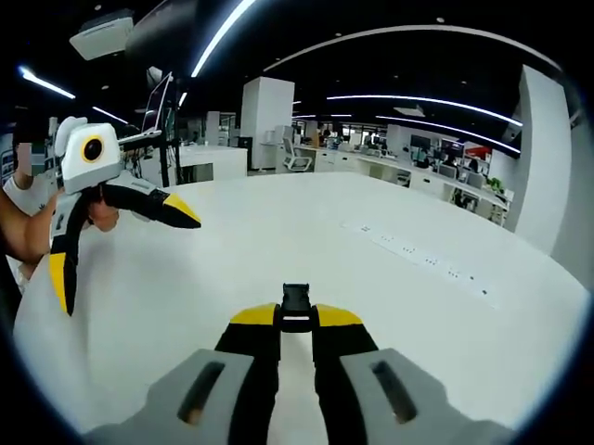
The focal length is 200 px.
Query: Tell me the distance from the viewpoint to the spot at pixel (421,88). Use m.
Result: 2.87
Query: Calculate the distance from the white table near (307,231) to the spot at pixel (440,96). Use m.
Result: 4.94
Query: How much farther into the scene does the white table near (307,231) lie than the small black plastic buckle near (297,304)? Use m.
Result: 0.18
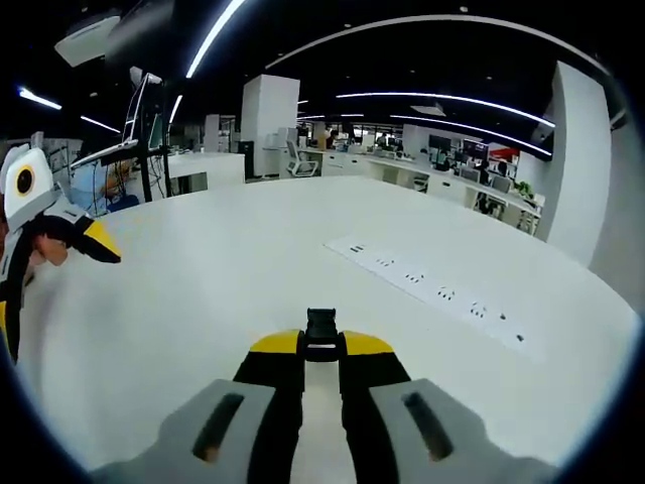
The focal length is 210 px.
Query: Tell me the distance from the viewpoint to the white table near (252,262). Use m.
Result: 0.23
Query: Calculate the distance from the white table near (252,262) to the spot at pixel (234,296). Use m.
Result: 0.06
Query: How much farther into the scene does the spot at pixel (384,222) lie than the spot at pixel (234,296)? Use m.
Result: 0.19
